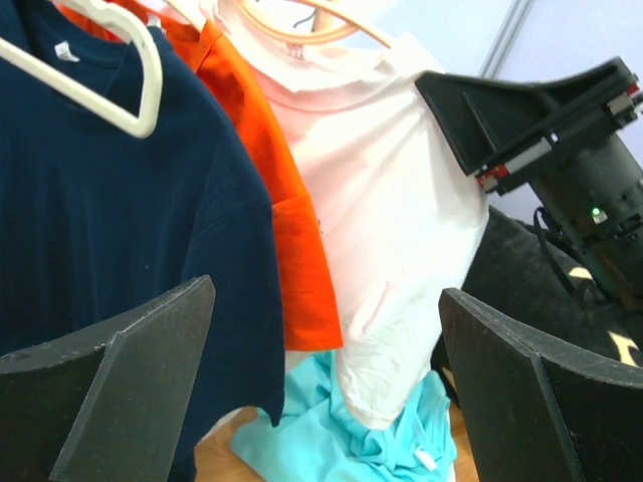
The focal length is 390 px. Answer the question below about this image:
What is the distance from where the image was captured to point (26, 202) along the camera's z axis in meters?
0.41

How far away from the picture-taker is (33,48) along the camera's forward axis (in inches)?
13.29

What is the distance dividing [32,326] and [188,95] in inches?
16.03

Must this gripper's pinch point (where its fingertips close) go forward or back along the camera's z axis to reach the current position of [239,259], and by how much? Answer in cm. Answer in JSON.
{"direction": "forward", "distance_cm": 13.9}

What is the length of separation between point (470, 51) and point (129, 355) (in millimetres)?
953

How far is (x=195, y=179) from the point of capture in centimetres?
27.9

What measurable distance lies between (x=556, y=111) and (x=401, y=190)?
0.381ft

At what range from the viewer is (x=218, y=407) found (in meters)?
0.36

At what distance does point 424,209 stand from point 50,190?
365 mm

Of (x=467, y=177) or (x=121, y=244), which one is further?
(x=121, y=244)

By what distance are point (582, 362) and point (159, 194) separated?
0.981ft

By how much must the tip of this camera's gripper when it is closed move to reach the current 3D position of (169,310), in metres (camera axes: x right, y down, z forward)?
(-0.044, 0.000, -0.040)

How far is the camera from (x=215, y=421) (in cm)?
36.5

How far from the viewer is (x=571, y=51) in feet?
2.48

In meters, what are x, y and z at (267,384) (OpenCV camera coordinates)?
(-0.054, 0.126, 0.354)

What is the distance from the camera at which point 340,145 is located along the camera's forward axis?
12.35 inches

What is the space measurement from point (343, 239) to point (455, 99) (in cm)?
13.8

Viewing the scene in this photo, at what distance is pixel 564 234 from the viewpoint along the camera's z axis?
26.0 centimetres

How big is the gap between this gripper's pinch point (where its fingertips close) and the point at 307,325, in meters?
0.19

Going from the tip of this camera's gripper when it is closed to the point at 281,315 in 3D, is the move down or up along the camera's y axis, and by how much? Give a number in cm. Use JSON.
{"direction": "down", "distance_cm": 3.9}

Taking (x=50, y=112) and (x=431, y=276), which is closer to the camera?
(x=431, y=276)

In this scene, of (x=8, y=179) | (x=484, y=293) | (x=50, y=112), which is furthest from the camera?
(x=484, y=293)

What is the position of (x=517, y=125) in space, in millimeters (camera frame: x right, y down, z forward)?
(118, -74, 240)

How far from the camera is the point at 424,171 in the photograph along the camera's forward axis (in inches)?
11.63

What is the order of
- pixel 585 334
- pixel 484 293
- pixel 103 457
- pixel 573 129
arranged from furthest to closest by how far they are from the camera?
pixel 484 293 > pixel 585 334 > pixel 573 129 > pixel 103 457

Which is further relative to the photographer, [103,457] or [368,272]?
[368,272]

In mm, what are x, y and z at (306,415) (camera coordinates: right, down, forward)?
(-26, 218, 500)
